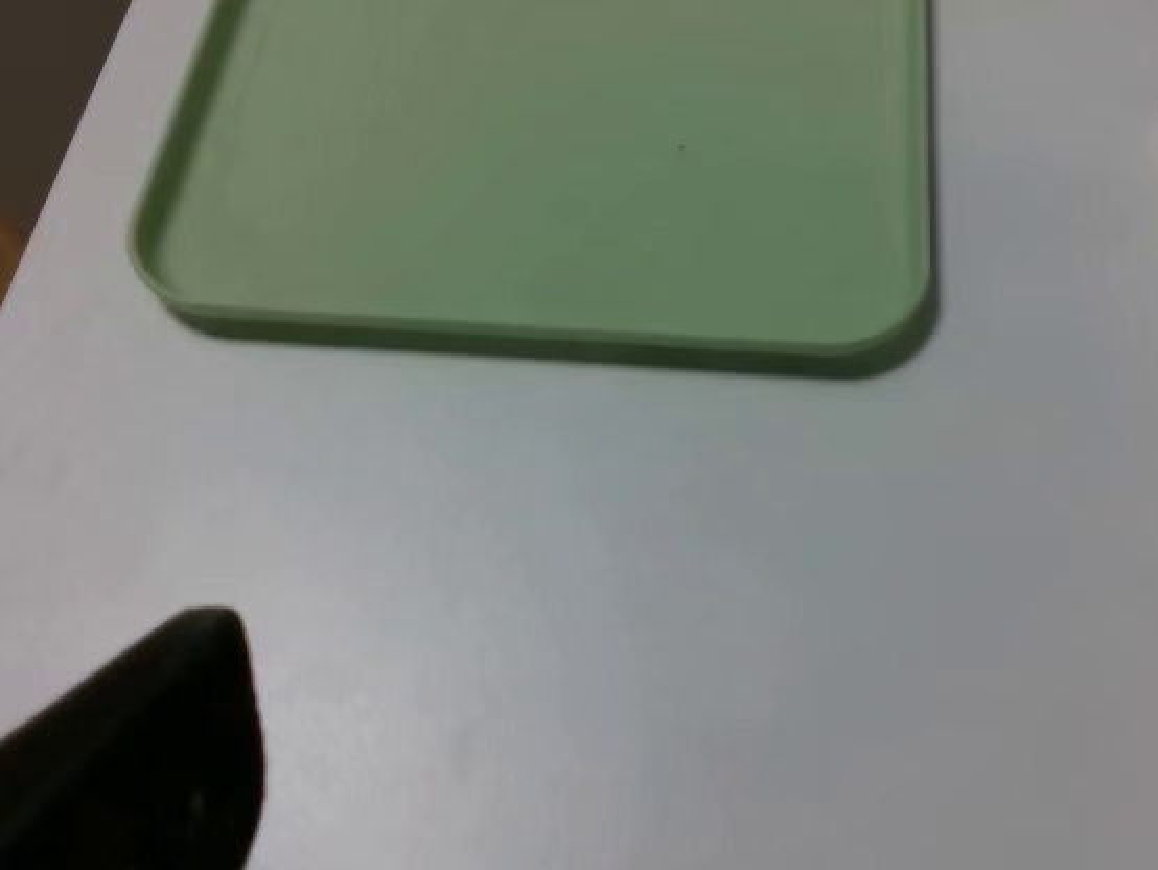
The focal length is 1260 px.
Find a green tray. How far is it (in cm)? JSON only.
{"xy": [569, 111], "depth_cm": 40.6}
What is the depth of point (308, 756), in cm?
10.1
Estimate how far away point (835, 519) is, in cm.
33.8
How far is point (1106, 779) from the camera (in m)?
0.116
